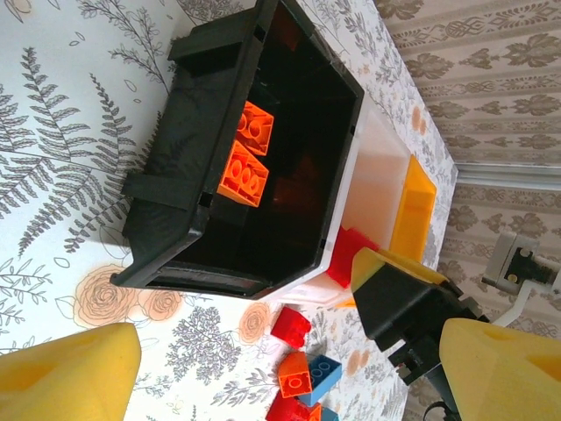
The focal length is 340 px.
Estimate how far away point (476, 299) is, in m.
0.784
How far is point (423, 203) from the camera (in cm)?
44.4
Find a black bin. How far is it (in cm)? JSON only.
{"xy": [281, 246], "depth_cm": 26.1}
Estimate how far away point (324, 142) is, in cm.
26.8
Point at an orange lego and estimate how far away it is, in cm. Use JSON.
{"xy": [294, 381], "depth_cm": 36.0}
